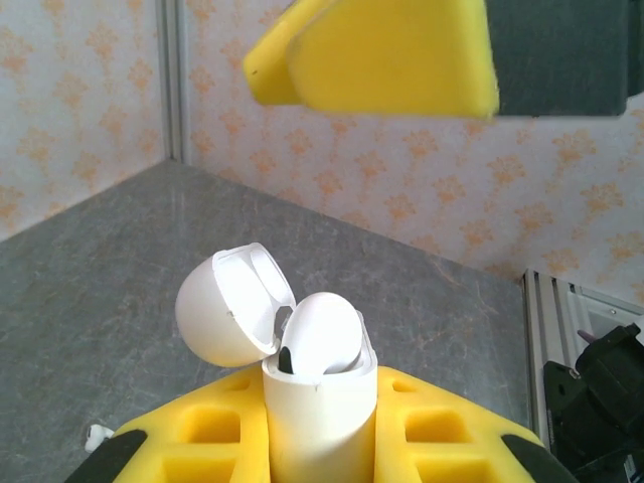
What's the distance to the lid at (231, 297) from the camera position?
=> 7 cm.
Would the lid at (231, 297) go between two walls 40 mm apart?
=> Yes.
